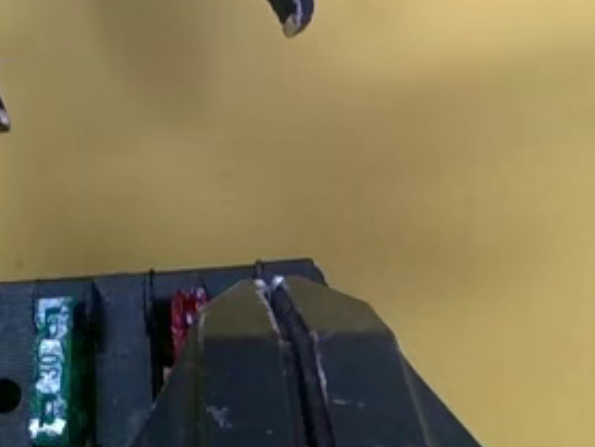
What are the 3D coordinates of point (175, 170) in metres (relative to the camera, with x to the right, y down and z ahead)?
(-0.024, -0.010, 0.160)

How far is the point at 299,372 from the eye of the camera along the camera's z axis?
0.246ft

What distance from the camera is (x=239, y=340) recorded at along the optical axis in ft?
0.252

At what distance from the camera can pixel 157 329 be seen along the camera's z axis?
11.7cm

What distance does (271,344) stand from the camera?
0.252 feet

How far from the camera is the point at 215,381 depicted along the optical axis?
0.070 metres

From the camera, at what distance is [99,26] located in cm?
17.7

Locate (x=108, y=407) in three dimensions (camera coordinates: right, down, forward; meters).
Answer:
(-0.025, 0.024, 0.109)

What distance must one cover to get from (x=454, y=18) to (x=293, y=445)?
136mm

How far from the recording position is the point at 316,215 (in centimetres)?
15.6

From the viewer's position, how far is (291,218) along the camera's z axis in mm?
155

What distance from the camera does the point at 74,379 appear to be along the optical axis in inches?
4.20

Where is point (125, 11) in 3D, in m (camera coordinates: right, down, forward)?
(-0.037, -0.045, 0.179)

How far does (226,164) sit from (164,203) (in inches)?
0.57
